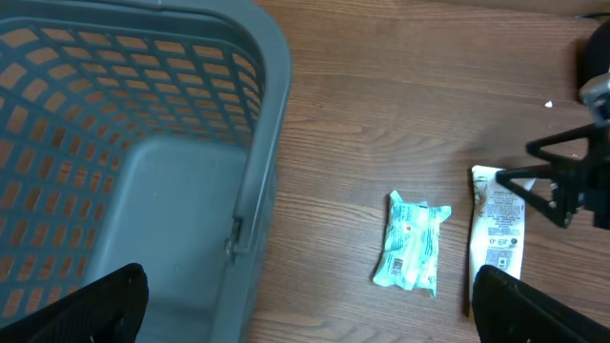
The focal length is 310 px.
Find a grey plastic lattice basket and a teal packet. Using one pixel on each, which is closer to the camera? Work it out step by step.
Grey plastic lattice basket: at (145, 84), depth ≈ 32.8 cm
Teal packet: at (407, 267), depth ≈ 39.8 cm
Depths: 32.8 < 39.8
Closer: grey plastic lattice basket
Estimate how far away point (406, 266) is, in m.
0.398
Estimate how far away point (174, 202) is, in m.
0.440
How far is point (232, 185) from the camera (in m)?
0.443
